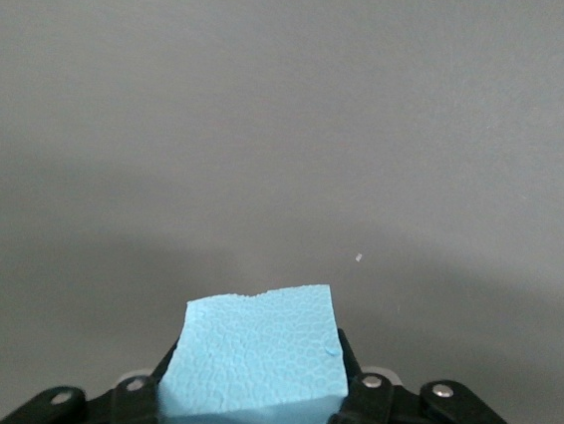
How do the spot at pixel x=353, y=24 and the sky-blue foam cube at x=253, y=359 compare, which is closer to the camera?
The sky-blue foam cube at x=253, y=359
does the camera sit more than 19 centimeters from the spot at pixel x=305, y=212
Yes
